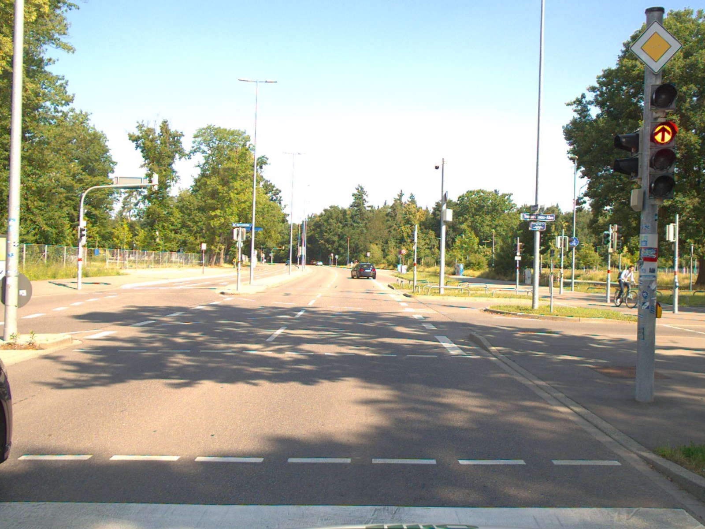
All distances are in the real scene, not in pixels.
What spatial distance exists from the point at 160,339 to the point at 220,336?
1.18 metres

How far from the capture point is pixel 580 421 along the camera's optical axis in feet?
22.6

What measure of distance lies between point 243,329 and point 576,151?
44.3 meters

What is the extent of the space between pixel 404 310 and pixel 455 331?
683 cm

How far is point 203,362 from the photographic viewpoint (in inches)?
426

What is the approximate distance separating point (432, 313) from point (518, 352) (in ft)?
31.9

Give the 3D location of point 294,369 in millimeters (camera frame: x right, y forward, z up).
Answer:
(-808, 10073, -1403)

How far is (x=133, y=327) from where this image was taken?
16.3 m

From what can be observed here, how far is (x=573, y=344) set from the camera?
13209mm

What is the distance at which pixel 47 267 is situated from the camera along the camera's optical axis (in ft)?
169

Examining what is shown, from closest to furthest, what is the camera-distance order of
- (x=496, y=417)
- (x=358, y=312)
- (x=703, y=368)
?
1. (x=496, y=417)
2. (x=703, y=368)
3. (x=358, y=312)

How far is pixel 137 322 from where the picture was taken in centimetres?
1747

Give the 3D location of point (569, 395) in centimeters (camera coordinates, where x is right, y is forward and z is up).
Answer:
(254, 822, -145)

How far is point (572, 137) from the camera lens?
56.4 meters

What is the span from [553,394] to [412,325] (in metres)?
9.07

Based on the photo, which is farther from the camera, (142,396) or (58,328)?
(58,328)

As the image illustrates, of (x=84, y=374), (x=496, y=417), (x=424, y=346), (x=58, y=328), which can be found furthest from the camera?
(x=58, y=328)

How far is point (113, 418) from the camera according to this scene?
6992mm

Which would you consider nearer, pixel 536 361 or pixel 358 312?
pixel 536 361

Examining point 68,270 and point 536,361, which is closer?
point 536,361

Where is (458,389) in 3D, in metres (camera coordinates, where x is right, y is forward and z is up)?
(1.29, 8.62, -1.45)

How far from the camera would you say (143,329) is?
51.4 feet

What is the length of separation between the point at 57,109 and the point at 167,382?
176 ft
